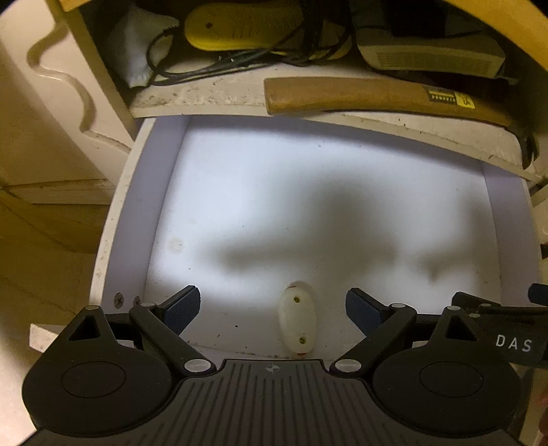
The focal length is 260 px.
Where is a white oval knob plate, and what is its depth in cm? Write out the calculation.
Position in the image: (297, 321)
Edge pixels: (278, 320), (317, 318)
Size in the image = sqrt((317 - 278)**2 + (320 - 318)**2) = 39 px
True size ~ 3.2 cm
Distance = focal length * true size / size in the image = 260 * 3.2 / 39 = 21.3 cm
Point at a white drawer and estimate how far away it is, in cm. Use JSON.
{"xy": [134, 219], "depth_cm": 19.6}
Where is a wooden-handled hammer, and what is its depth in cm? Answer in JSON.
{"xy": [376, 96], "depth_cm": 16.4}
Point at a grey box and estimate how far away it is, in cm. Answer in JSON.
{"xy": [427, 55], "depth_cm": 16.1}
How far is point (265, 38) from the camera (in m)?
0.169
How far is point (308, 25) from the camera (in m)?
0.160
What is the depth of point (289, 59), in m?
0.191
